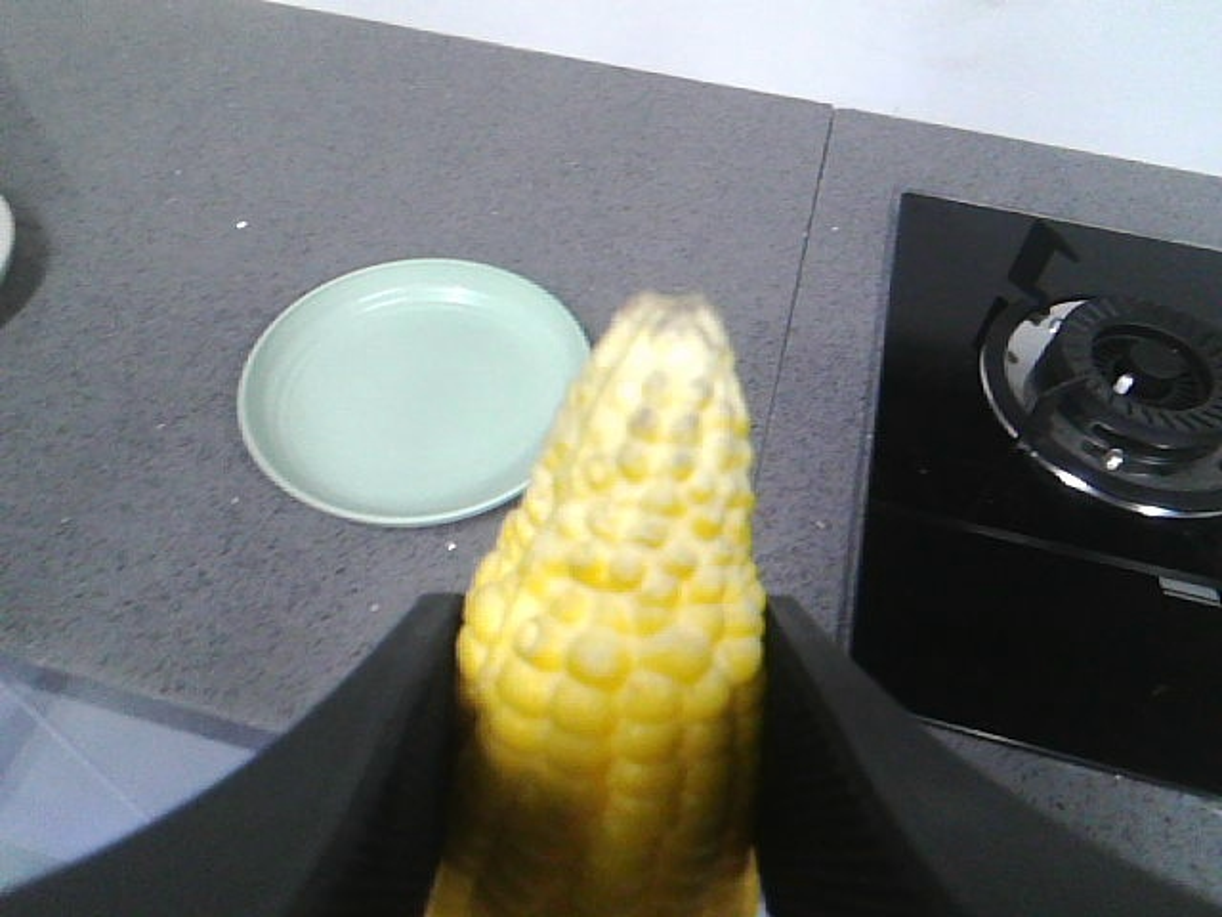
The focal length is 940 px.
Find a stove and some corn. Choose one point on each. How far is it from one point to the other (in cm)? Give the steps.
Stove: at (1037, 610), depth ≈ 49.0 cm
Corn: at (613, 650), depth ≈ 9.5 cm
Difference across the image ≈ 23.1 cm
Depth difference = 49.0 - 9.5 = 39.5 cm
Total distance = √(difference across the image² + depth difference²) = √(23.1² + 39.5²) = 45.8 cm
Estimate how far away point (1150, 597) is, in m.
0.50
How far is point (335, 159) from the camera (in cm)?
71.2
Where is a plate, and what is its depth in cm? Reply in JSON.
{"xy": [401, 396], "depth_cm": 55.9}
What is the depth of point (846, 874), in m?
0.06
